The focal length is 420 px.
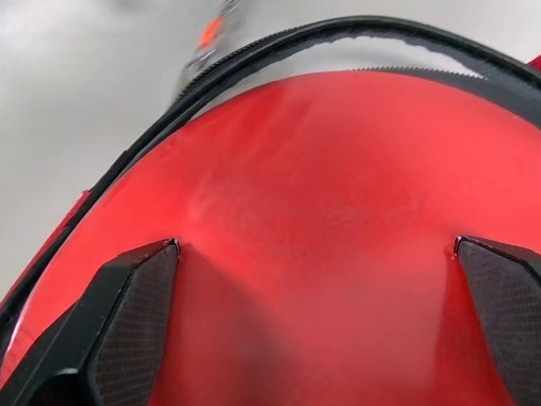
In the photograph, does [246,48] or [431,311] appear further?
[246,48]

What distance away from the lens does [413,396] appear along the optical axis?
0.285ft

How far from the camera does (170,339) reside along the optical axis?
94 mm

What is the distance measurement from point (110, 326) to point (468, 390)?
0.073m

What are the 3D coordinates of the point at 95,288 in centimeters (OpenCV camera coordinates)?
(-3.0, 1.5, 7.1)

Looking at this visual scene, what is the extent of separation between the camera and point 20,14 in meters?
0.160

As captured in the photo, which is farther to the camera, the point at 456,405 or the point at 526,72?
the point at 526,72

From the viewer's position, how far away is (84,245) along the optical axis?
0.341 feet

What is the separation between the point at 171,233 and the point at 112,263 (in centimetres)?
2.6

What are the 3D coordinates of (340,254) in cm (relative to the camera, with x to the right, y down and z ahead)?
(1.7, 1.2, 10.0)

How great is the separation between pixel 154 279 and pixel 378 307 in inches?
1.96

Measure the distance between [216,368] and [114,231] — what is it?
4.2 cm

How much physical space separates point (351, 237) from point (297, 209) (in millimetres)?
15

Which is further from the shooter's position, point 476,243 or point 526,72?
point 526,72

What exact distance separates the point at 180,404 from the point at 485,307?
0.068 meters

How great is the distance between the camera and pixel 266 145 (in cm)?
11.2

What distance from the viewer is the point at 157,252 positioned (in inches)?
3.54

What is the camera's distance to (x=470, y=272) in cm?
9.4

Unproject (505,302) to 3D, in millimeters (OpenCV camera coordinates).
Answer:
(45, 19, 79)

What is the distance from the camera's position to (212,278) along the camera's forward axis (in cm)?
9.9

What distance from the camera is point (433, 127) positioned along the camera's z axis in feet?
0.370
